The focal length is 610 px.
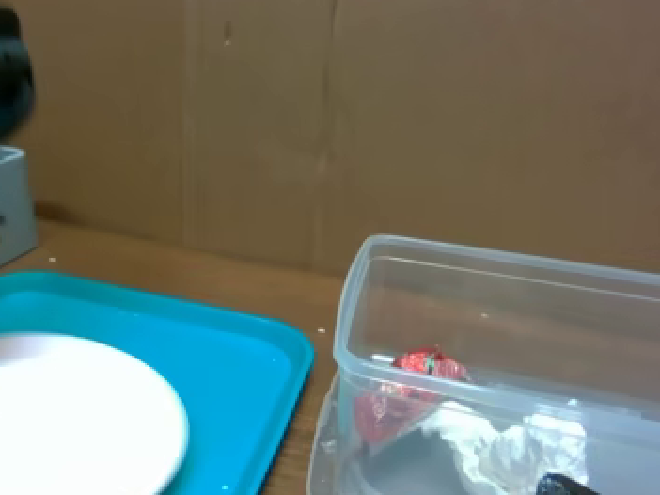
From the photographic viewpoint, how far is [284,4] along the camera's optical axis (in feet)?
1.859

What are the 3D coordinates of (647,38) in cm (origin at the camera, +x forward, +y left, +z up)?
(52.5, -24.3, 16.1)

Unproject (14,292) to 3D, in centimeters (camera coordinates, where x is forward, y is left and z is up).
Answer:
(51.3, 28.5, -4.0)

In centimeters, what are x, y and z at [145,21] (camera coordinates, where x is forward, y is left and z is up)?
(59.7, 18.4, 22.4)

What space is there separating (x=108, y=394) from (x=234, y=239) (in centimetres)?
29.1

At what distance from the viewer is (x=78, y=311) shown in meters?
0.500

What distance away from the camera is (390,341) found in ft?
1.571

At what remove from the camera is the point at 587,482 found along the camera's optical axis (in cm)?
29.6

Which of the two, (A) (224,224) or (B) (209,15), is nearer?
(B) (209,15)

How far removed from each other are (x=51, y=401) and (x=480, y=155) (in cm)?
41.7

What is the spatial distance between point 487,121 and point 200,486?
0.398 meters

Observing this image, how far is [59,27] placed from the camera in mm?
619

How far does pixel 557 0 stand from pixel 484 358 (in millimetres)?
291

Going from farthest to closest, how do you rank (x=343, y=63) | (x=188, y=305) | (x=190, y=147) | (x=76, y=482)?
(x=190, y=147) → (x=343, y=63) → (x=188, y=305) → (x=76, y=482)

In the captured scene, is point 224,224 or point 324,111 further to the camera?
point 224,224

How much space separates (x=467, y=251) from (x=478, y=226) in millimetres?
160

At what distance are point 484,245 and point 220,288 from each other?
25.3cm

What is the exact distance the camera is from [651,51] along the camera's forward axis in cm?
52.8

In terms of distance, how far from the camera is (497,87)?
55.8cm

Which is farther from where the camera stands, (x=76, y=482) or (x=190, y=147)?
(x=190, y=147)

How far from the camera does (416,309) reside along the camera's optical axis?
0.468 m

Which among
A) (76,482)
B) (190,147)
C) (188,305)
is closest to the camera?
(76,482)

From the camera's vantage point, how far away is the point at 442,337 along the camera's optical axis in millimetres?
471
